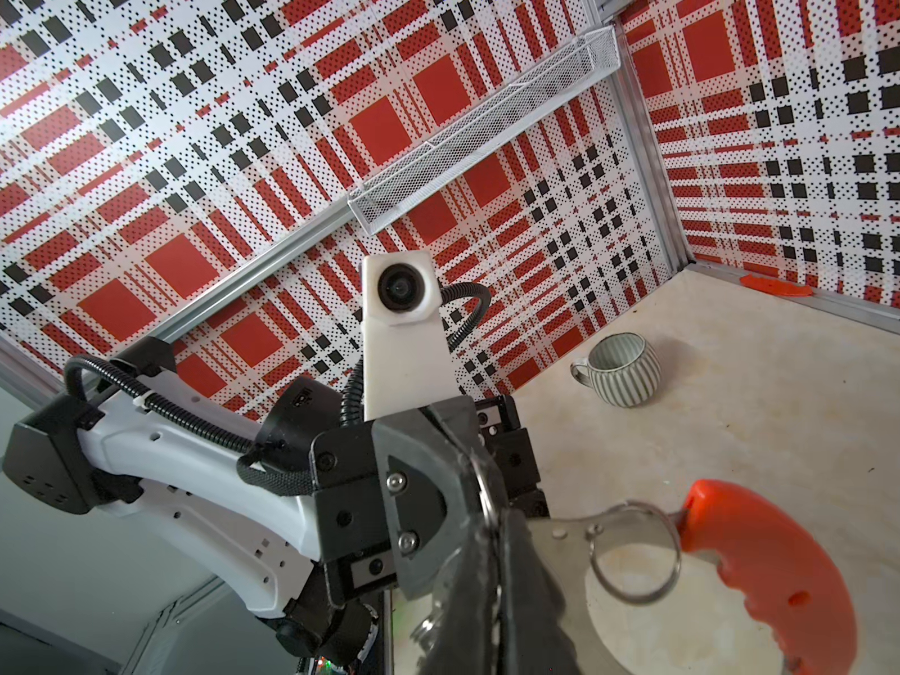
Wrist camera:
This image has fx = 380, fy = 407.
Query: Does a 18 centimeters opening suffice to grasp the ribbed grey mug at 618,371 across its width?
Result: yes
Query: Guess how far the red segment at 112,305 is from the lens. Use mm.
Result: 573 millimeters
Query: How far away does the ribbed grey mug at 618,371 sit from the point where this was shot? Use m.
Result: 0.520 meters
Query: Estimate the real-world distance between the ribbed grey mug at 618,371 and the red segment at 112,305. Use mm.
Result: 758 millimeters
